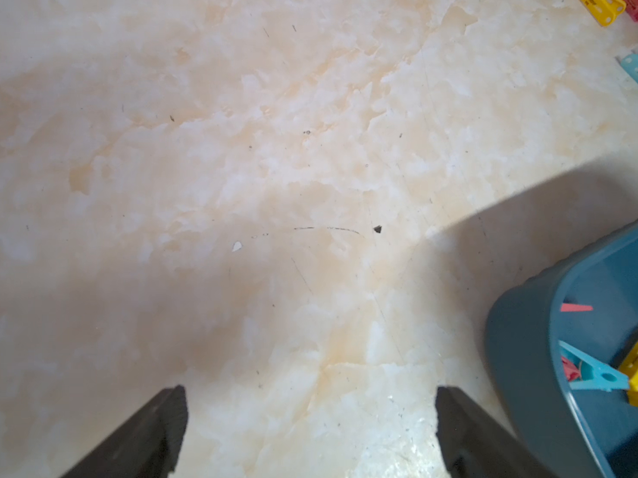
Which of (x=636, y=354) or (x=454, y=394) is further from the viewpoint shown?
(x=636, y=354)

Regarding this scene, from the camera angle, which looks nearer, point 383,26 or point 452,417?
point 452,417

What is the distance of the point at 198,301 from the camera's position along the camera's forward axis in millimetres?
175

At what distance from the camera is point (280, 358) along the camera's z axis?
176 mm

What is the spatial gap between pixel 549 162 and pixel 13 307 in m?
0.397

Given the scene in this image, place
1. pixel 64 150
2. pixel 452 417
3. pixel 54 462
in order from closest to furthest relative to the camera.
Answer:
pixel 452 417
pixel 54 462
pixel 64 150

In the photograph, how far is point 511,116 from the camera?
10.37 inches

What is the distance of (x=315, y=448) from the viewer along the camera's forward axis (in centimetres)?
16.9

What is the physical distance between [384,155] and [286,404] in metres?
0.177

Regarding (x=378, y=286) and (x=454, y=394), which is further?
(x=378, y=286)

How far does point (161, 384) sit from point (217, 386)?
0.031 meters

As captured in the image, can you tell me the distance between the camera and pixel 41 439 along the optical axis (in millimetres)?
143

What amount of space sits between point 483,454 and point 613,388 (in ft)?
0.701

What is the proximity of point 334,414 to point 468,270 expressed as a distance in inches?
5.23

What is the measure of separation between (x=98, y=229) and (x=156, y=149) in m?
0.061

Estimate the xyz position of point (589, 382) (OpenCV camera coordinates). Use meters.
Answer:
(0.180, 0.090, 0.202)

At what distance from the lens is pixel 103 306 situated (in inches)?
6.43

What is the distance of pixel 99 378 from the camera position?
155mm

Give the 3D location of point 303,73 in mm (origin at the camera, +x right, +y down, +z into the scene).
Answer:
(-13, -124, 230)

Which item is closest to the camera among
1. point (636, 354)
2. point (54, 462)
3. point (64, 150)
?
point (54, 462)

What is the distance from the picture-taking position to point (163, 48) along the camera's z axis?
0.212 metres

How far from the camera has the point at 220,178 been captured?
19.6cm

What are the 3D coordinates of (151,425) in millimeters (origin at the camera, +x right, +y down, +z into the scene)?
(-45, 47, 75)
